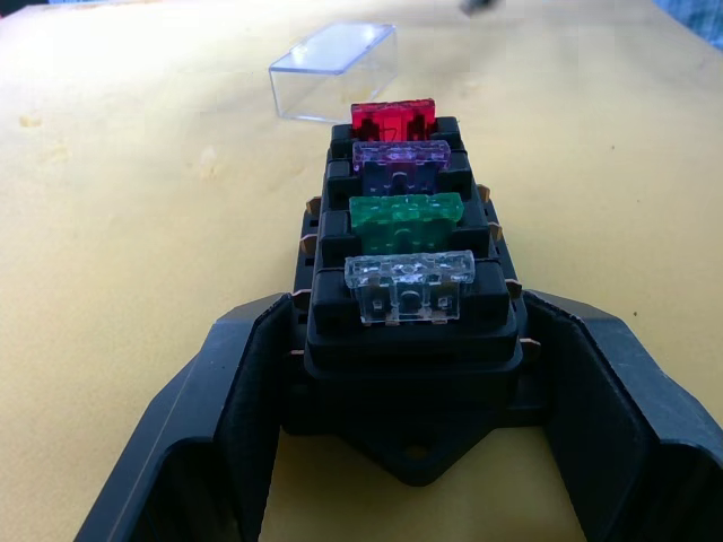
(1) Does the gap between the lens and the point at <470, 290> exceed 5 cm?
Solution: yes
